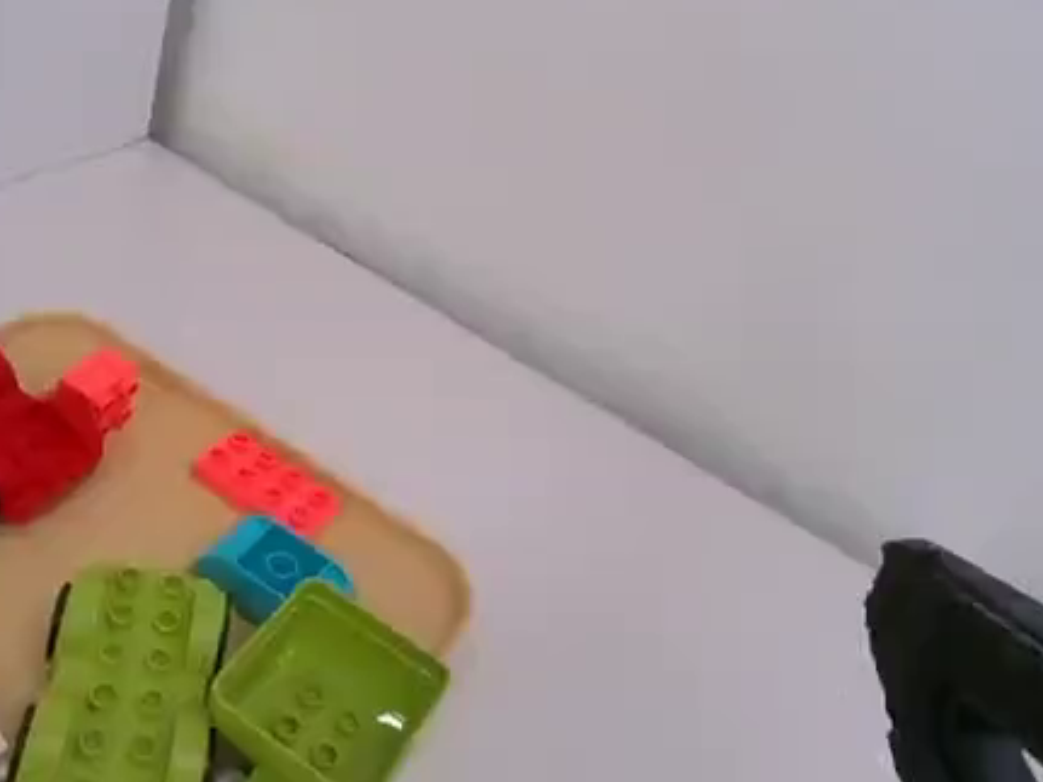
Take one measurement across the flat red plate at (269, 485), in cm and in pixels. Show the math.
Real size: about 6.6 cm
Edge pixels: (206, 450), (328, 524)
Apparent size = sqrt((328 - 206)^2 + (524 - 450)^2) = 143 px
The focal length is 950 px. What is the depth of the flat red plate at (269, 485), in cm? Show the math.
Depth = focal length * real size / apparent size = 950 * 6.6 / 143 = 43.8 cm
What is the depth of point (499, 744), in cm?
36.9
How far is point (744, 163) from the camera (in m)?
0.525
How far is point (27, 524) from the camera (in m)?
0.387
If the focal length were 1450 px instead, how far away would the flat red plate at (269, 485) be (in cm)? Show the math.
Depth = focal length * real size / apparent size = 1450 * 6.6 / 143 = 66.9 cm
